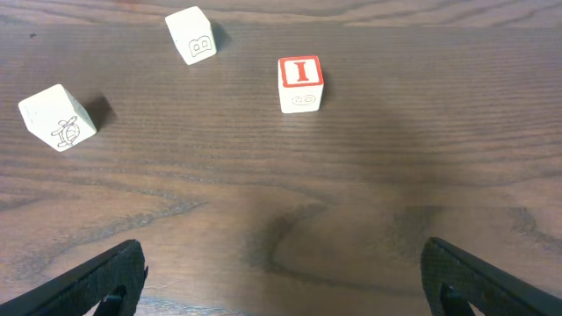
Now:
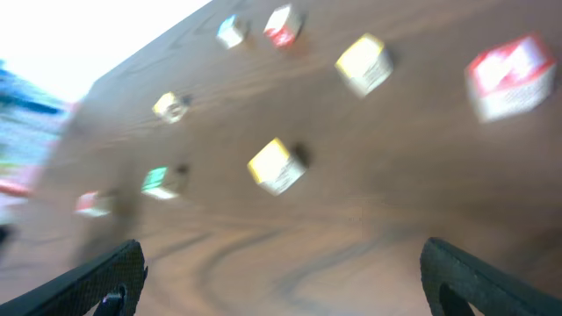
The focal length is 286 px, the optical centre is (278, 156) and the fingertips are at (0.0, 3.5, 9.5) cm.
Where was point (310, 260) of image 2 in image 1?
[78, 233]
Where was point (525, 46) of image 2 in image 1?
[312, 62]
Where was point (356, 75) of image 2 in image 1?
[180, 39]
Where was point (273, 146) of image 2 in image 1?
[57, 91]
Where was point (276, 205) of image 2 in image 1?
[48, 165]
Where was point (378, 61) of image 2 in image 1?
[206, 34]
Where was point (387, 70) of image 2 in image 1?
[213, 47]
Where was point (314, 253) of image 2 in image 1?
[86, 224]
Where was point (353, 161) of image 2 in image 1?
[158, 129]
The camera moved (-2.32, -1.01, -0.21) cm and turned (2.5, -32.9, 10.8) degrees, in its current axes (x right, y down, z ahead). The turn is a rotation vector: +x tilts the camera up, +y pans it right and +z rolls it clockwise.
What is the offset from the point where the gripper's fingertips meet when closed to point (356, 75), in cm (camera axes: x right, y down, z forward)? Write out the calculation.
Match in image 1: (180, 39)
Lens distortion: small
Without the rotation = (180, 39) rotated by (-2.5, 32.9, -10.8) degrees = (330, 62)
Parallax in x = 330 − 356 = -26 px
Pixels from centre = 330 − 278 = 52 px
Depth = (focal length × move right − pixels from centre × move ahead) / parallax = (286 × (-2.32) − 52 × (-0.21)) / (-26) = (-663.52 − (-10.92)) / (-26) = -652.6 / (-26) = 25.1 cm
Right of the camera = (x − centre x) × depth / focal length = (356 − 278) × 25.1 / 286 = 6.8 cm
Down from the camera = (y − centre y) × depth / focal length = (75 − 156) × 25.1 / 286 = -7.1 cm
From the fingertips = (right, down, depth) − fingertips = (6.8, -7.1, 25.1) − (0.0, 3.5, 9.5) = (6.8, -10.6, 15.6) cm
If I closed now, would that point be between the fingertips? no
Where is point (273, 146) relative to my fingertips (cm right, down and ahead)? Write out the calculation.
Match in image 1: (57, 91)
Lens distortion: small, but the parallax is too slight for a reliable depth
Depth by eye ≈ 25.5 cm
Right of the camera = (x − centre x) × depth / focal length = (273 − 278) × 25.5 / 286 = -0.4 cm
Down from the camera = (y − centre y) × depth / focal length = (146 − 156) × 25.5 / 286 = -0.9 cm
From the fingertips = (right, down, depth) − fingertips = (-0.4, -0.9, 25.5) − (0.0, 3.5, 9.5) = (-0.4, -4.4, 16.0) cm
If I closed now, would that point be between the fingertips? no
